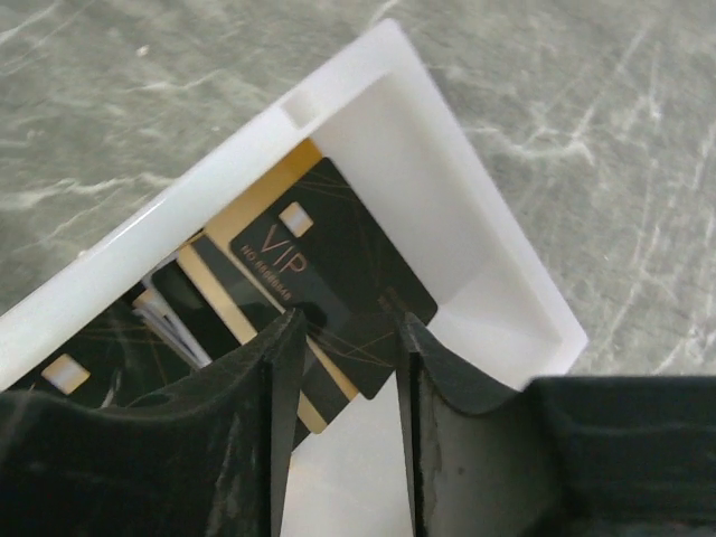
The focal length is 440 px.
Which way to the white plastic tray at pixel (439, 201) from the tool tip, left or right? right
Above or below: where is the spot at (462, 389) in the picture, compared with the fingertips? below
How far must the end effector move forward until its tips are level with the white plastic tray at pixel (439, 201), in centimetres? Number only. 2.4
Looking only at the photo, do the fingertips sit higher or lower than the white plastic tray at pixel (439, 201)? lower
